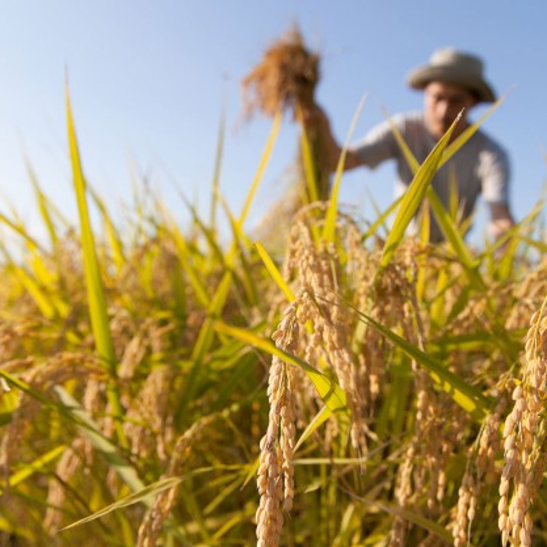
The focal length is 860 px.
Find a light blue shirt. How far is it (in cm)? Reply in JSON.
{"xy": [457, 171], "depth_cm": 345.6}
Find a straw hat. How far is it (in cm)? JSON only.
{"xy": [454, 72], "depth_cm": 341.8}
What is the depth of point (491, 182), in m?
3.28
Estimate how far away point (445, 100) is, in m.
3.47
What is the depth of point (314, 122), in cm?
237.8
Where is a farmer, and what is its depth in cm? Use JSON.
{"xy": [428, 127], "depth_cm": 359.9}
